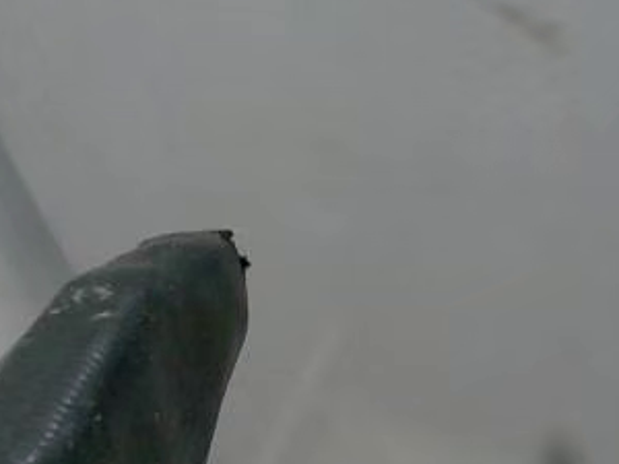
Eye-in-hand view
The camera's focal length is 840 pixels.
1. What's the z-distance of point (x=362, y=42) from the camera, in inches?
12.4 in.
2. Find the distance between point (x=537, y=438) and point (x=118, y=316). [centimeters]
It comes to 36.1 cm.
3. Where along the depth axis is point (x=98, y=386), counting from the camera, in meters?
Roughly 0.069 m.
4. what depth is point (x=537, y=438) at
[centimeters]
I'd say 40.0 cm.
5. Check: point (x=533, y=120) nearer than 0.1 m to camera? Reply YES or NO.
NO.
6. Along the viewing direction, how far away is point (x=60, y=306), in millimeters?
Looks like 79 mm.
